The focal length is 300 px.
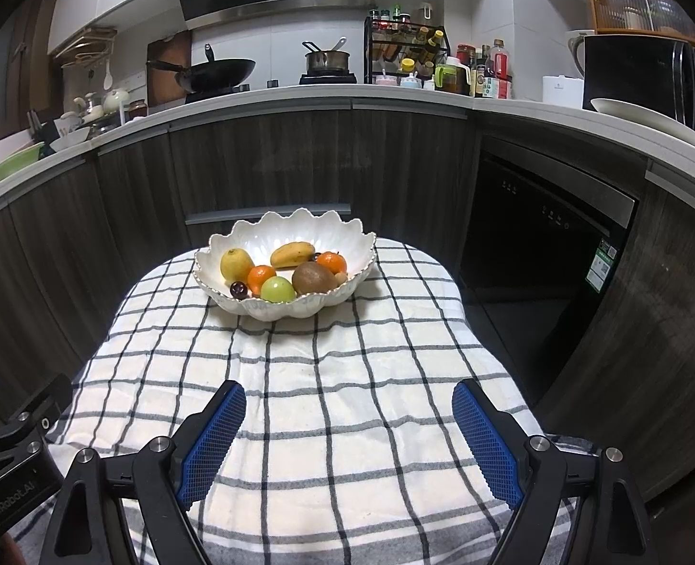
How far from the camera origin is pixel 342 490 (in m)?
0.209

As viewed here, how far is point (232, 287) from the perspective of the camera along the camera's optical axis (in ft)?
1.367

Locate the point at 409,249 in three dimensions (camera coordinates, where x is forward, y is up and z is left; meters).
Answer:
(0.574, 0.065, -0.123)

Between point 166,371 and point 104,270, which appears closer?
point 166,371

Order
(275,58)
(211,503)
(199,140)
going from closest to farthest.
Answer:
(211,503) → (199,140) → (275,58)

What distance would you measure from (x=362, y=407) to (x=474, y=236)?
0.794 meters

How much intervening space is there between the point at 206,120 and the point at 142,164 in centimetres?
29.2

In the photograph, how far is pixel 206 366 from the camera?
328mm

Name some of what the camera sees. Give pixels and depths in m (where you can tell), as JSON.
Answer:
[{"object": "scalloped white bowl", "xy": [267, 230], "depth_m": 0.547}, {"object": "fruits", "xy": [313, 279], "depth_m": 0.398}, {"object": "microwave", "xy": [650, 74]}]

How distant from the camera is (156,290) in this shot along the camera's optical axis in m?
0.464

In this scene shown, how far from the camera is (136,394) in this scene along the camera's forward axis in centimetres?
27.7

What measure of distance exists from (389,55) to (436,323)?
1.244 metres

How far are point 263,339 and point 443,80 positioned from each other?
103.9 centimetres

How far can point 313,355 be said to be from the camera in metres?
0.350

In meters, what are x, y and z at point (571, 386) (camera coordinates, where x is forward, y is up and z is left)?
(0.433, -0.196, -0.443)

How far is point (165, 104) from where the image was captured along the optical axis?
109.8cm

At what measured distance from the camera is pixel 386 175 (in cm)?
88.8

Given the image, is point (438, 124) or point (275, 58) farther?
point (275, 58)
